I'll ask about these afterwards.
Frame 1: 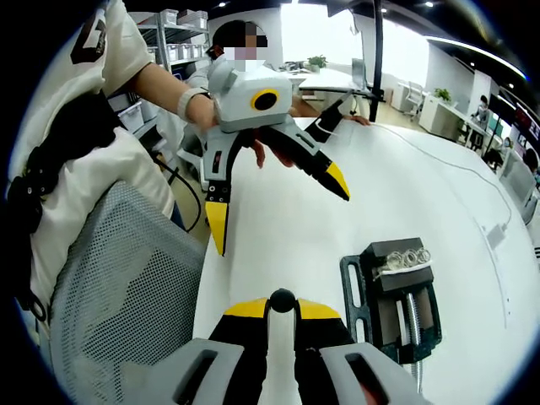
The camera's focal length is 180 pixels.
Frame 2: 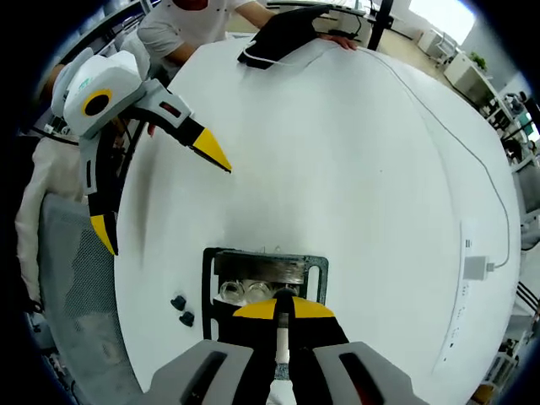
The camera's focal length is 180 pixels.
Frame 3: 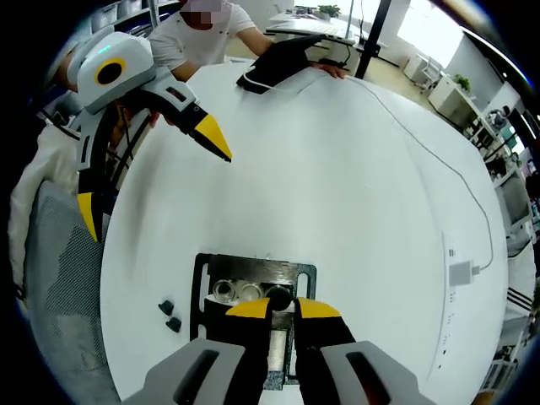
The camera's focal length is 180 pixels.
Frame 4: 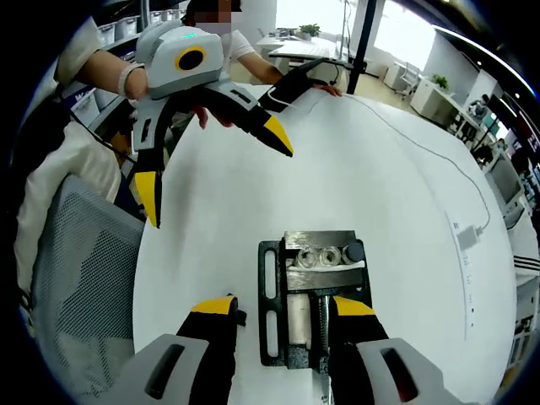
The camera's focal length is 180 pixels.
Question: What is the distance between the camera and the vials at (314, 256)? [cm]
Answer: around 16.8cm

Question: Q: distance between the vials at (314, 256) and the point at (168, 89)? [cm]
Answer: around 21.6cm

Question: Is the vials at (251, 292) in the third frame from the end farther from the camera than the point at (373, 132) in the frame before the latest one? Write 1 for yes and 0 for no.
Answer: 0

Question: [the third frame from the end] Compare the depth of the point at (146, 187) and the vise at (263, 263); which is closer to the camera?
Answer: the vise at (263, 263)

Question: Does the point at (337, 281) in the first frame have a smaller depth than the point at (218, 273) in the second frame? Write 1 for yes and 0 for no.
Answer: 0

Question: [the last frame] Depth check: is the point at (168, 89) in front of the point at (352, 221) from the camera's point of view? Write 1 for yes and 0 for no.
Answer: 1

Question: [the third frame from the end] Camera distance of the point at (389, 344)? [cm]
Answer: around 15.6cm

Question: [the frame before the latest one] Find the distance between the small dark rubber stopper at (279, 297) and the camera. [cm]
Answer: around 12.2cm

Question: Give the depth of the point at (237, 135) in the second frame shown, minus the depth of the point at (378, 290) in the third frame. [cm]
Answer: 3.1cm

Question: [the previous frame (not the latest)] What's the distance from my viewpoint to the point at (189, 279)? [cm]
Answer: around 18.0cm

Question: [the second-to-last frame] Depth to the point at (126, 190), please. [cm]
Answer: around 21.3cm

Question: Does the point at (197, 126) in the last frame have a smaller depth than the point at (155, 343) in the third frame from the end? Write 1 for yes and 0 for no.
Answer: 0

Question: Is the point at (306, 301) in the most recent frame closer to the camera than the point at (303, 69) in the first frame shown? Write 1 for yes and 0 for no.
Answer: 1

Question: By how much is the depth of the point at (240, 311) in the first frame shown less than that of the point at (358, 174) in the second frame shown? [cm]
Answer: 11.8cm

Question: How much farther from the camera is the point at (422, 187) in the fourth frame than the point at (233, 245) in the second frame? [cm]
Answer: 9.7cm

